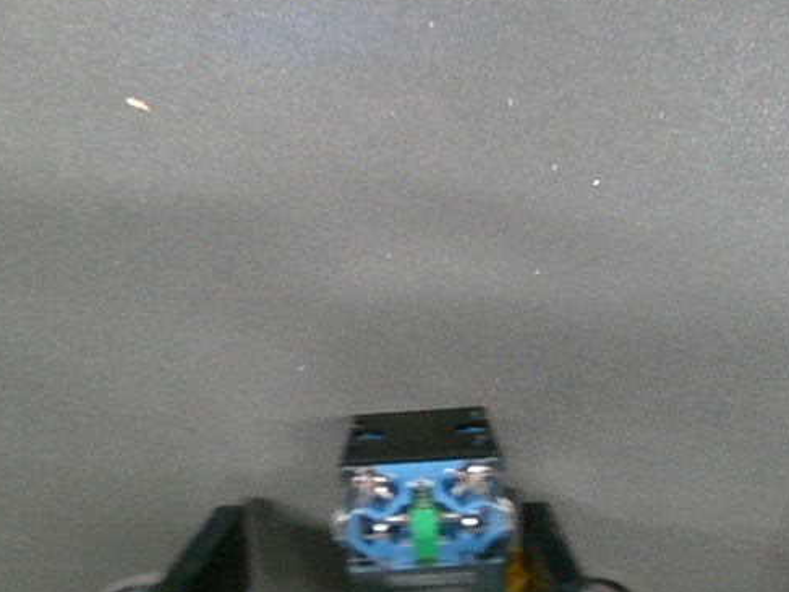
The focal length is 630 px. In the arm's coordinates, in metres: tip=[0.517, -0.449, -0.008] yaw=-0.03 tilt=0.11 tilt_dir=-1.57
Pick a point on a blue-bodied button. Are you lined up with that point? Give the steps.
Blue-bodied button: pixel (423, 513)
Where the gripper would land: (385, 557)
Gap right in the image ≈ 0.010 m
Gap up in the image ≈ 0.027 m
Image right, in the arm's axes = (cos(yaw), sin(yaw)) = (cos(-0.03), sin(-0.03)) = (1.000, -0.030)
Image up, in the arm's axes = (-sin(yaw), cos(yaw)) = (0.030, 1.000)
Move = gap right × image right + gap up × image up = 0.010 × (1.000, -0.030) + 0.027 × (0.030, 1.000) = (0.011, 0.027) m
New position = tip + move = (0.517, -0.449) + (0.011, 0.027) = (0.528, -0.422) m
Length of the move = √(0.011² + 0.027²) = 0.029 m
Lined up (within 0.02 m)? 0.029 ≥ 0.02, so no
